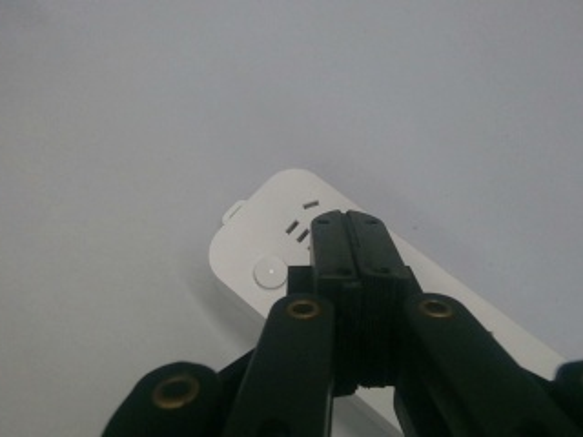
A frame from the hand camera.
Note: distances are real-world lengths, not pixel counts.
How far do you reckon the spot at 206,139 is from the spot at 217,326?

0.109 m.

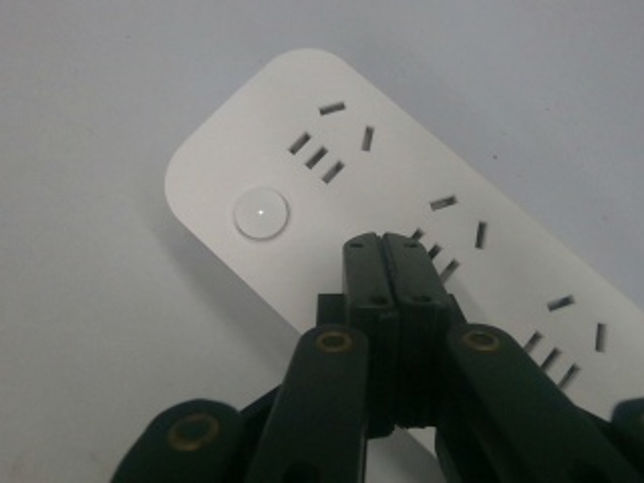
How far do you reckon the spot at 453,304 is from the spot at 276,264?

0.051 m.

